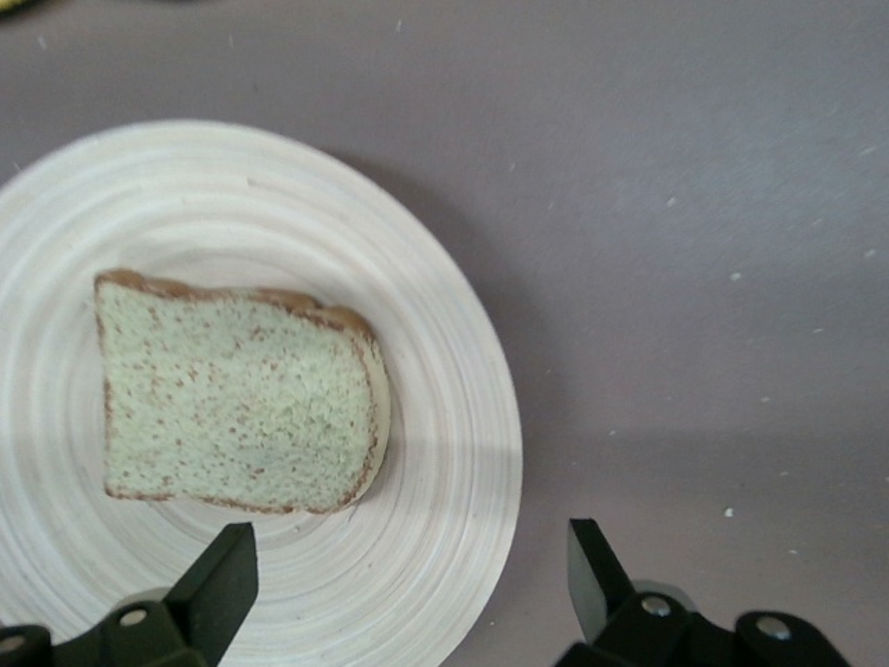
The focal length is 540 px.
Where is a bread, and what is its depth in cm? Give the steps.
Position in the image: (247, 395)
Opposite edges: (104, 382), (389, 409)
Size in the image = sqrt((389 - 104)^2 + (409 - 382)^2) = 286 px
Physical size: about 14.1 cm
Depth = focal length * physical size / size in the image = 540 * 14.1 / 286 = 26.6 cm
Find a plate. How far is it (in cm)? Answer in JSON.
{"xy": [381, 582], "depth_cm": 27.1}
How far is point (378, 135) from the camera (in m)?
0.259
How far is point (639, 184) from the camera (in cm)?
24.7
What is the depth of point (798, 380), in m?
0.251
